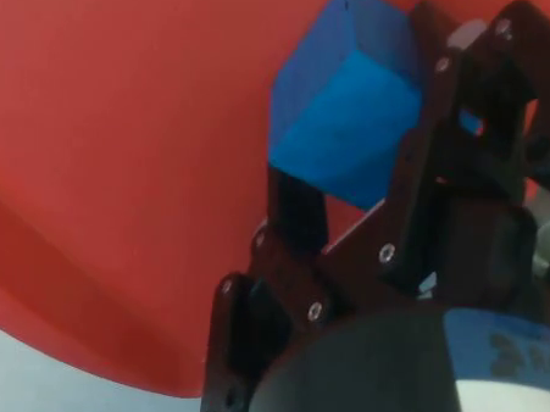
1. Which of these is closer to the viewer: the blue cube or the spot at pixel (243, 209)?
blue cube
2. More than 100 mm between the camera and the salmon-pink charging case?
No salmon-pink charging case in view.
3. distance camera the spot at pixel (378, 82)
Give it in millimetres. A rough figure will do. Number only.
206
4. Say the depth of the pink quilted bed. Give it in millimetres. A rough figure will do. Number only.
No pink quilted bed in this image.
